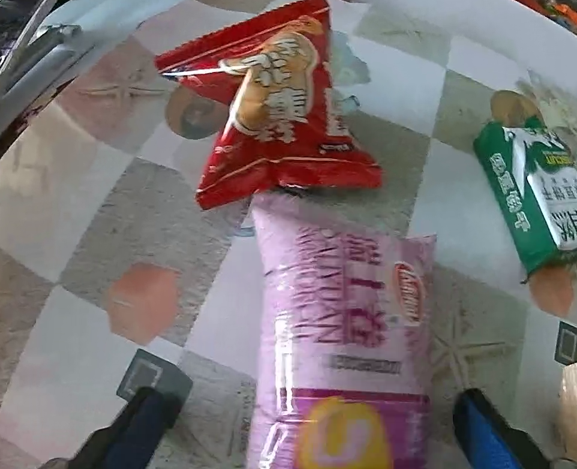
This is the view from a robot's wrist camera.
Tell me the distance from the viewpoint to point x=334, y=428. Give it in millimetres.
79 millimetres.

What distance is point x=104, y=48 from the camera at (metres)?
0.211 metres.

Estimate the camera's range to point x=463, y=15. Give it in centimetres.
23.8 centimetres.

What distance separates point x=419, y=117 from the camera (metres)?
0.175 metres.

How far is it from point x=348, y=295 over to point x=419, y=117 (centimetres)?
12.3 centimetres.

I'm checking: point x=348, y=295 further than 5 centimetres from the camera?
Yes.

